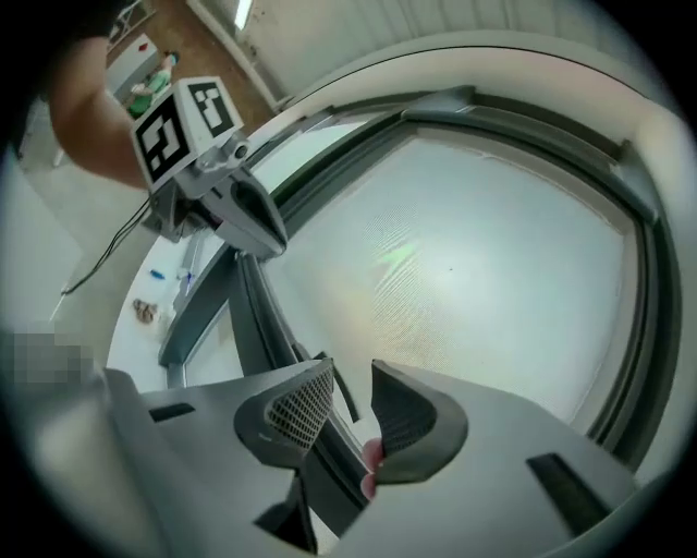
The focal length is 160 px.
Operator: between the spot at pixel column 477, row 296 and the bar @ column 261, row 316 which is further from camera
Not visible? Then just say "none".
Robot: The bar @ column 261, row 316.
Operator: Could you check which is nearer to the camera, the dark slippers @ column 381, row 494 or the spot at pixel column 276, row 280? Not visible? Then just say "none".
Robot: none
